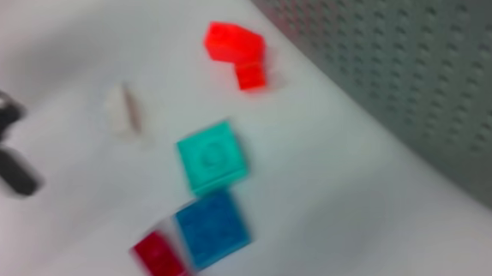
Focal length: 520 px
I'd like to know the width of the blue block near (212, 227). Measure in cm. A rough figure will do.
about 3 cm
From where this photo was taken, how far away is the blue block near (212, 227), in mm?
about 268 mm
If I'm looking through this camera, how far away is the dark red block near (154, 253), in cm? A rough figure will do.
about 26 cm
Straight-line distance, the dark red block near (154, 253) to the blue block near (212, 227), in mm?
about 31 mm
